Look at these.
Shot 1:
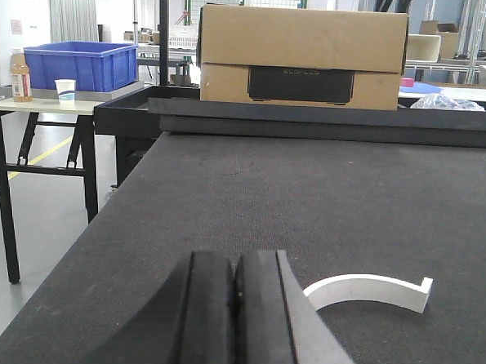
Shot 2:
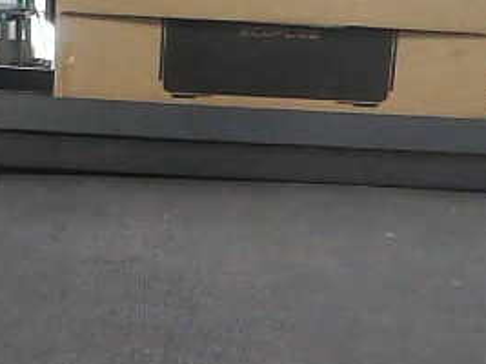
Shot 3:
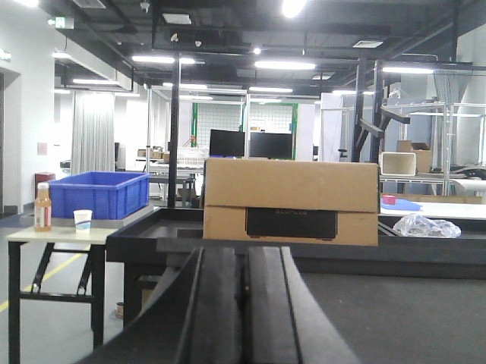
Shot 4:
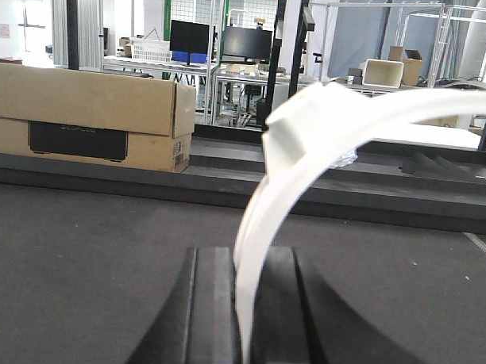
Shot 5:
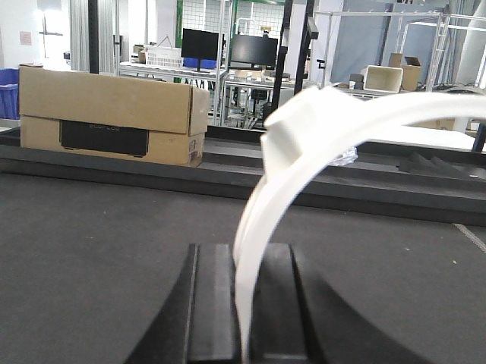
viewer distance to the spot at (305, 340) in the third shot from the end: 3.0 in
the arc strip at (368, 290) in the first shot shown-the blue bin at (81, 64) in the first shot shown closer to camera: the arc strip
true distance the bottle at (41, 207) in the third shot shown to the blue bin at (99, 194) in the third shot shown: 8.4 in
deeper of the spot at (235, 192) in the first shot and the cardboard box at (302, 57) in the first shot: the cardboard box at (302, 57) in the first shot
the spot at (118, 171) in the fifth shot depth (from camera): 40.1 in
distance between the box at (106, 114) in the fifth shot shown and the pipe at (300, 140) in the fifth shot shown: 38.6 in
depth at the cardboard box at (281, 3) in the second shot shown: 37.1 in
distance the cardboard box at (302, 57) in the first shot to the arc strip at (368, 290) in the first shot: 25.5 in
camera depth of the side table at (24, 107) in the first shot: 53.1 in
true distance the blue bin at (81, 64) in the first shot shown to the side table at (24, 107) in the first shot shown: 10.0 in
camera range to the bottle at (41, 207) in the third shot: 57.5 in
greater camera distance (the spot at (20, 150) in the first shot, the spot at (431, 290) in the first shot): the spot at (20, 150) in the first shot
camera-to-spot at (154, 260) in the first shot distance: 17.0 in
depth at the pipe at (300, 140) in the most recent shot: 3.9 in
